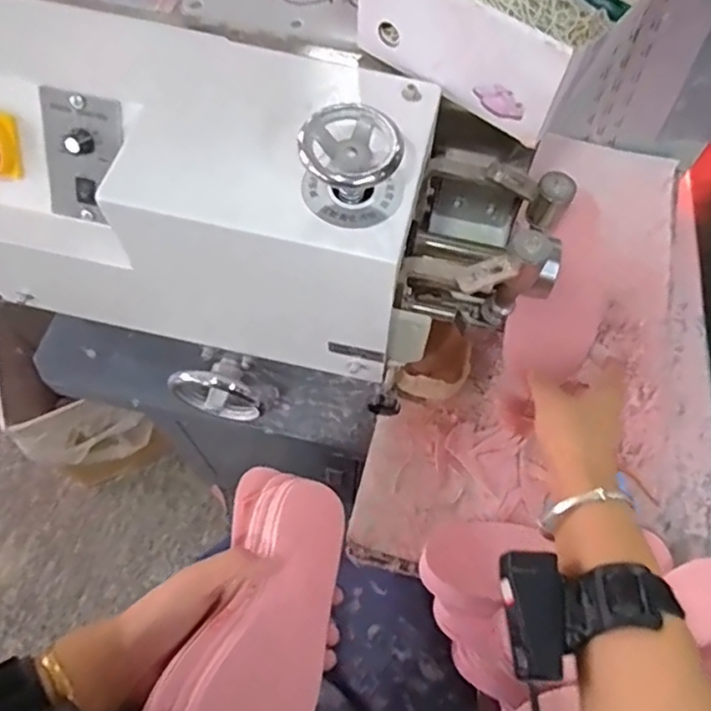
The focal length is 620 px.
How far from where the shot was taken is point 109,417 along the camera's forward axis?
104.7 cm

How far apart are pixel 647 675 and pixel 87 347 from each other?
24.12 inches

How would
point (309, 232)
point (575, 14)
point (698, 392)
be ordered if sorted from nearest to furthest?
point (309, 232) → point (575, 14) → point (698, 392)

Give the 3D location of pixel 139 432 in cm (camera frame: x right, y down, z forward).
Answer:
(-37.3, 13.2, 112.2)

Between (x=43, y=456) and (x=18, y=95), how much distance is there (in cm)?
71.4

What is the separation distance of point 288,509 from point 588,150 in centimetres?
60.2

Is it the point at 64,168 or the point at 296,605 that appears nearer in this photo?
the point at 296,605

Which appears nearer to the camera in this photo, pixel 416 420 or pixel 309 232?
pixel 309 232

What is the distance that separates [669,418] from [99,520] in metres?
1.065

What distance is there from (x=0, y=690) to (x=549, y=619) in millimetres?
324

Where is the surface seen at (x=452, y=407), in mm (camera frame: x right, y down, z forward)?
(105, 54, 655)

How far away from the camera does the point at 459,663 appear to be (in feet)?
1.767

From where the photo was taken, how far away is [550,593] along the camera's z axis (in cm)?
36.9

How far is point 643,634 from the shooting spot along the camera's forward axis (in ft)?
1.131

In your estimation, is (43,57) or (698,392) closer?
(43,57)

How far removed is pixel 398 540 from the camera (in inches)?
23.21

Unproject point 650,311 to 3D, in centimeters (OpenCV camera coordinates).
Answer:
(33.7, -5.1, 68.5)

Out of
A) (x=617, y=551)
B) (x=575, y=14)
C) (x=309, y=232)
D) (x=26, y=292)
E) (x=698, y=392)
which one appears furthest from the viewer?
(x=698, y=392)

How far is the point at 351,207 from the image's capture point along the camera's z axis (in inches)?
16.61

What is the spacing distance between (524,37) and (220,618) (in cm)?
43.7

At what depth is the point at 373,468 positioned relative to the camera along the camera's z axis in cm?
61.3

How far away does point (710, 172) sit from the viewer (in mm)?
855

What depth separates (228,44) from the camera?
49.0cm
